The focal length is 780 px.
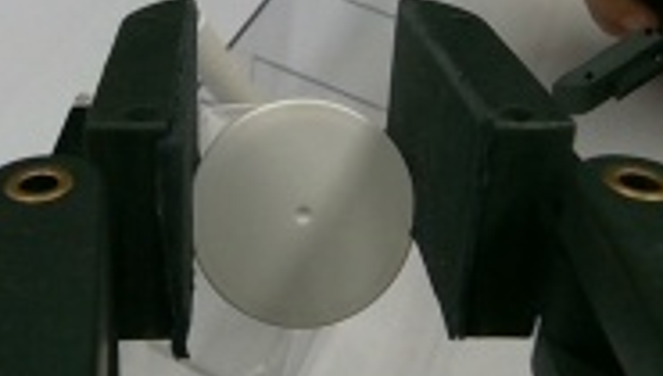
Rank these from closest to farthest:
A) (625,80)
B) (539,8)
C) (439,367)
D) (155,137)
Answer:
(155,137) → (625,80) → (439,367) → (539,8)

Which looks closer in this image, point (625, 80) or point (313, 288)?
point (313, 288)

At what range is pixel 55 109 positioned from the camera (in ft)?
1.185

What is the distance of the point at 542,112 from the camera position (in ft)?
0.265

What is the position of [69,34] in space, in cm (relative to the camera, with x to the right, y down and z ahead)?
(-13.8, -8.1, 39.2)

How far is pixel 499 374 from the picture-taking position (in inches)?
12.47

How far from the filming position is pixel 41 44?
1.261 ft

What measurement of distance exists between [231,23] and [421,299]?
181mm

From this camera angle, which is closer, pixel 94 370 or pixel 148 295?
pixel 94 370

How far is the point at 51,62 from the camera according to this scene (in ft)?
1.243

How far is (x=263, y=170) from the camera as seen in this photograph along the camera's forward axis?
0.307 ft

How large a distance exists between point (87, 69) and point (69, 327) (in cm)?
34.5

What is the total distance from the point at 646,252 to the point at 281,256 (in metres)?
0.041

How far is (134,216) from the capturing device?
0.259 ft

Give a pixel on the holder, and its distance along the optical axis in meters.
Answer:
[299, 1], 0.303 meters

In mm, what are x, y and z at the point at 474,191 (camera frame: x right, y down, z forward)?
(14, 0, 82)

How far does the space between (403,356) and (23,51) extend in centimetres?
23.7

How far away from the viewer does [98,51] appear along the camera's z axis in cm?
38.8
